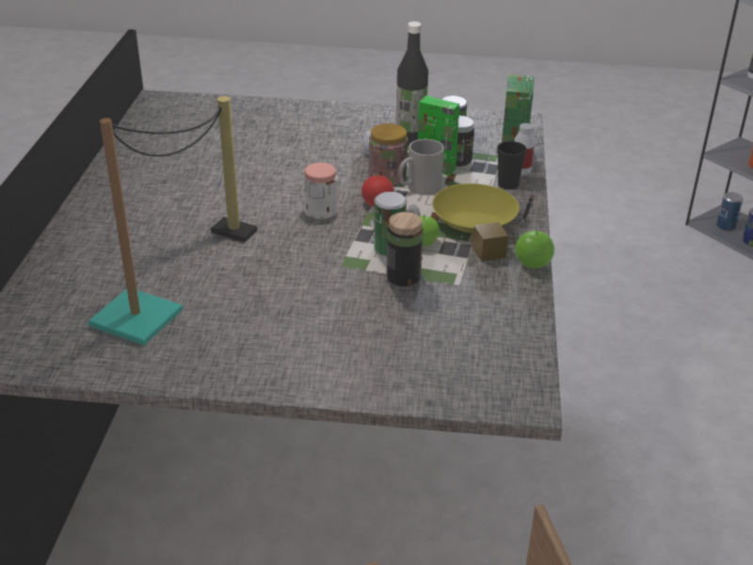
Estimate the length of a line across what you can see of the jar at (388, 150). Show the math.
True span ≈ 12.5 cm
Edge pixels: (387, 178), (389, 123)
Span in pixels = sqrt((389 - 387)^2 + (178 - 123)^2) = 55 px
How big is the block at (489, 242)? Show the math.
True span ≈ 7.5 cm
Edge pixels: (487, 223), (492, 259)
Span in pixels = sqrt((492 - 487)^2 + (259 - 223)^2) = 36 px
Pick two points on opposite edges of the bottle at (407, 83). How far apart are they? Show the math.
True span ≈ 7.4 cm
Edge pixels: (396, 83), (427, 84)
Span in pixels = sqrt((427 - 396)^2 + (84 - 83)^2) = 31 px
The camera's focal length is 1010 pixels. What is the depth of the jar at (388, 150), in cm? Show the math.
Distance = focal length * true span / span in pixels = 1010 * 12.5 / 55 = 229.5 cm
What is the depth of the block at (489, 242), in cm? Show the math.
Distance = focal length * true span / span in pixels = 1010 * 7.5 / 36 = 210.4 cm
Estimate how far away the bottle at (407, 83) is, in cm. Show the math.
Distance = focal length * true span / span in pixels = 1010 * 7.4 / 31 = 241.1 cm
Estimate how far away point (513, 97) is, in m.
2.351
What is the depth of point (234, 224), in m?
2.140
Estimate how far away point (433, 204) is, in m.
2.188
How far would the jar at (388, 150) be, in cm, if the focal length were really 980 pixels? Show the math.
Distance = focal length * true span / span in pixels = 980 * 12.5 / 55 = 222.7 cm
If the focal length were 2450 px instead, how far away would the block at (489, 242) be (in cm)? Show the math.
Distance = focal length * true span / span in pixels = 2450 * 7.5 / 36 = 510.4 cm
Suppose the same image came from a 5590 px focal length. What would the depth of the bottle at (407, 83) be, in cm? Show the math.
Distance = focal length * true span / span in pixels = 5590 * 7.4 / 31 = 1334.4 cm
